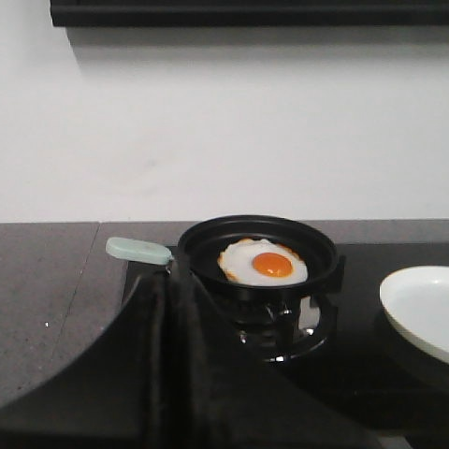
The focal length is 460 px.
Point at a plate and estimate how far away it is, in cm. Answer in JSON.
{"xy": [427, 299], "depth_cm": 52.7}
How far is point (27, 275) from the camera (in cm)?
61.7
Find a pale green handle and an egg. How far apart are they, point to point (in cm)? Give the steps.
Pale green handle: at (133, 250), depth ≈ 43.0 cm
Egg: at (250, 262), depth ≈ 48.0 cm
Offset across the image ≈ 11.9 cm
Depth offset = 48.0 − 43.0 = 5.0 cm
Straight-line distance = √(offset across the image² + depth offset²) = √(11.9² + 5.0²) = 12.9 cm
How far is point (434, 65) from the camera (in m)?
0.69
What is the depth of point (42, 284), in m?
0.59
